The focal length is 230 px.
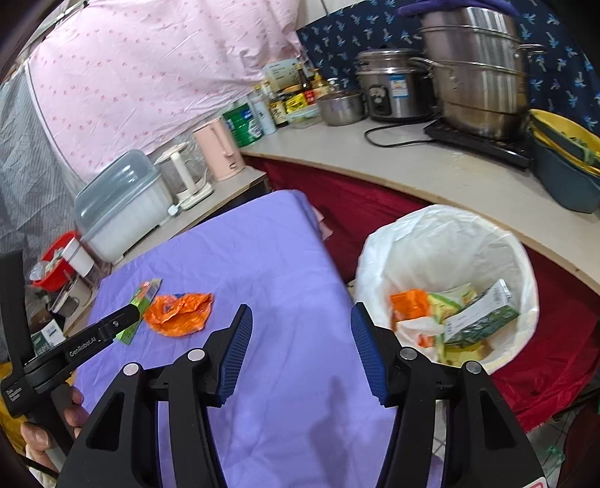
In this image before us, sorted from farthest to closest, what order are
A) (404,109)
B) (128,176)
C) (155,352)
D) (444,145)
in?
(128,176), (404,109), (444,145), (155,352)

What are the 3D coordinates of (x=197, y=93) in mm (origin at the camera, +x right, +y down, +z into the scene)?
(-458, -695, 769)

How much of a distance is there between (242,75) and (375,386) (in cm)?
122.9

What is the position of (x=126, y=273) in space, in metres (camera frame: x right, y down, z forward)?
(-0.502, 0.060, 0.527)

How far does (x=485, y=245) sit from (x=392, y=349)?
12.76 inches

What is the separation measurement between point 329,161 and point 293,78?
814 mm

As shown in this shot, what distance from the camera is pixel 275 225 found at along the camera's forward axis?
47.3 cm

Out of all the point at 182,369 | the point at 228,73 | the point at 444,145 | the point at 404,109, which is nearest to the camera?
the point at 182,369

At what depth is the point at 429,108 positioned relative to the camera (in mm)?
570

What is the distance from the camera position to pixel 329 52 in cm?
83.1

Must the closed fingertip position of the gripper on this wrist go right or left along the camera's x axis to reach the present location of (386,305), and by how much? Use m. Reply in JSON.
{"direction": "right", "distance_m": 0.098}

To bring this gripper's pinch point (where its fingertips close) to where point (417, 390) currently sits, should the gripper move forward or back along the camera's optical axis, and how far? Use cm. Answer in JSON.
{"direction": "back", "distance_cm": 7.3}

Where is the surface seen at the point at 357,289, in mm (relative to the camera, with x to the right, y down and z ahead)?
(67, 44, 270)

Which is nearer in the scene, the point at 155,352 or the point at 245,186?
the point at 155,352

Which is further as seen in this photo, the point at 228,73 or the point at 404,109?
the point at 228,73

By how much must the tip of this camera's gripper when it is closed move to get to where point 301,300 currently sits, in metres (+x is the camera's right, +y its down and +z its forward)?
(-0.002, 0.032, 0.195)

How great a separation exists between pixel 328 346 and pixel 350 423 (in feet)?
0.326

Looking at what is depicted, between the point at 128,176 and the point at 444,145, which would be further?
the point at 128,176

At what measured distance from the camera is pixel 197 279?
0.419m

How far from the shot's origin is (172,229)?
69.7 cm

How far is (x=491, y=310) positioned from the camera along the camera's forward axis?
21.7cm

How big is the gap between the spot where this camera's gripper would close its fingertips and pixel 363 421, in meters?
0.162

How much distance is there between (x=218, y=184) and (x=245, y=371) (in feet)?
2.491

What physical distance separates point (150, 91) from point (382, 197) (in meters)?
0.971

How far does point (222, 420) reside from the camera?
0.217 m

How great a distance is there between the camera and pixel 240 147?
93.7cm

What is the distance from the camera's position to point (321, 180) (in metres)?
0.706
